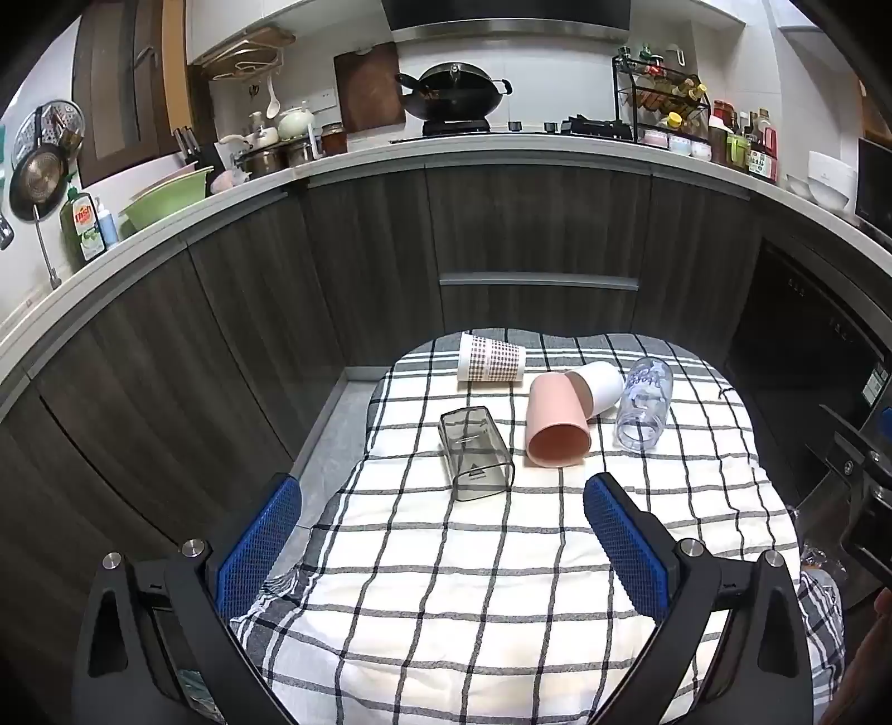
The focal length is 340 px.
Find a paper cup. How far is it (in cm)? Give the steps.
Position in the image: (484, 361)
Edge pixels: (458, 357), (525, 361)
Apparent span = √((525 - 458)² + (361 - 357)²) = 67 px
Actual span ≈ 9.4 cm
Depth = focal length × actual span / apparent span = 340 × 9.4 / 67 = 47.7 cm
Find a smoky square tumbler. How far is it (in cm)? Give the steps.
Position in the image: (478, 459)
Edge pixels: (467, 407), (486, 496)
Apparent span = √((486 - 467)² + (496 - 407)²) = 91 px
Actual span ≈ 10.4 cm
Depth = focal length × actual span / apparent span = 340 × 10.4 / 91 = 38.9 cm
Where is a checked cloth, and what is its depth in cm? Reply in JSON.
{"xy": [422, 608], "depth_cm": 27.1}
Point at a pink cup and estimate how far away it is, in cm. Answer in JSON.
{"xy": [558, 439], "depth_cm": 39.0}
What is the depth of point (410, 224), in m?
0.877
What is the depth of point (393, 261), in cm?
95.7
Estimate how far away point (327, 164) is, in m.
0.757
